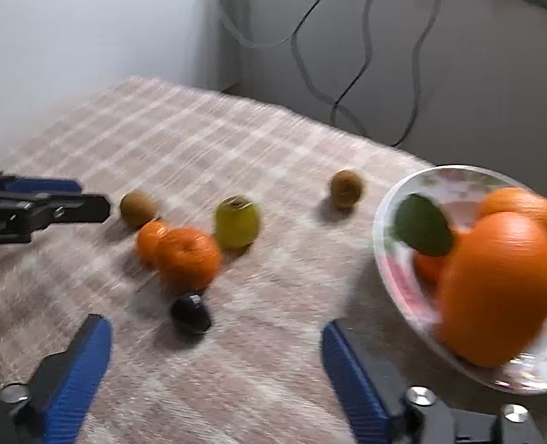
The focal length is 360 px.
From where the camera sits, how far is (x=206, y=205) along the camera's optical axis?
275mm

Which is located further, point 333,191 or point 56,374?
point 333,191

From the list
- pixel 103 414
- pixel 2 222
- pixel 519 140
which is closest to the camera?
pixel 2 222

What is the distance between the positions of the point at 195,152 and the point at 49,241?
0.504 feet

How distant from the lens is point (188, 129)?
355 millimetres

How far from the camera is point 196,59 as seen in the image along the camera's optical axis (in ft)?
2.004

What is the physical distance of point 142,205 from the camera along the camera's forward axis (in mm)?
251

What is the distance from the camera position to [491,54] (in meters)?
0.429

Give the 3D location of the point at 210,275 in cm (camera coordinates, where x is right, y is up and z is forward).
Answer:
(-3.6, -3.1, 20.7)

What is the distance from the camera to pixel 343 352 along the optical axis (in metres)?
0.096

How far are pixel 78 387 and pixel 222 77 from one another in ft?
2.314

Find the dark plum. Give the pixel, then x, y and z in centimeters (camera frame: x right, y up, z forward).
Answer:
(190, 315), at (-4.4, -5.0, 18.6)

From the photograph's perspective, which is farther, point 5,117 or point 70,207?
point 5,117

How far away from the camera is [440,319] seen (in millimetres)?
162

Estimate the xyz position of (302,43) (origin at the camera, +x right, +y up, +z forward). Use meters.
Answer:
(0.060, 0.310, 0.581)

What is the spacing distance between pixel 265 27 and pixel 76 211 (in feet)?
1.864

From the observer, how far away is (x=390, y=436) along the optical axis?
0.218ft

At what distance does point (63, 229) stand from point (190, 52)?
46.0 centimetres
